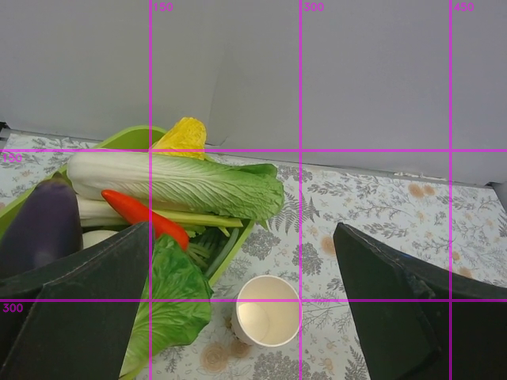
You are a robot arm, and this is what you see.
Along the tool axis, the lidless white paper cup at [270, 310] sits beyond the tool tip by 0.086 meters.
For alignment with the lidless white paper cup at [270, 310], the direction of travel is right.
